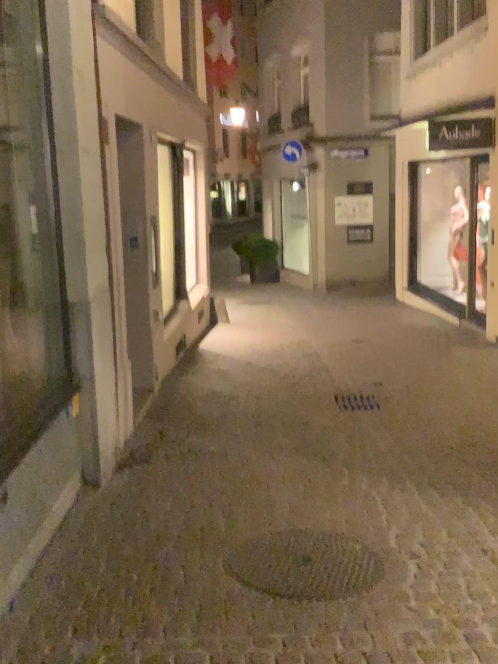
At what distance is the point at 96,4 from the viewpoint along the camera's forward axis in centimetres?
443

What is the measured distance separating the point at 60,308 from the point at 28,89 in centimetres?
120

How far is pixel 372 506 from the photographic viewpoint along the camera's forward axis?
13.4 ft

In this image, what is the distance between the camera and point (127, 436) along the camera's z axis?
4.97 meters

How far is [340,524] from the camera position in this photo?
152 inches

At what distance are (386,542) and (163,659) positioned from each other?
1.36m

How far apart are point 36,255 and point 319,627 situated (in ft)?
7.89

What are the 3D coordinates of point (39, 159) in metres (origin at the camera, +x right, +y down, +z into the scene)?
(-1.12, -0.92, 4.01)

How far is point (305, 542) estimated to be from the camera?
11.9 ft

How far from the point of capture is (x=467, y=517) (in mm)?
3919

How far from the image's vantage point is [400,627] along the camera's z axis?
114 inches

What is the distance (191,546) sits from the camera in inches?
141

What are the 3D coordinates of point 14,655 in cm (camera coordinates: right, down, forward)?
(-82, 112, 269)

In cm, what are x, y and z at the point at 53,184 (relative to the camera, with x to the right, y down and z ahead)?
(-107, -80, 409)

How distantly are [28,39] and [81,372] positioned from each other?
185 centimetres

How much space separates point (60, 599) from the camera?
3.09 meters
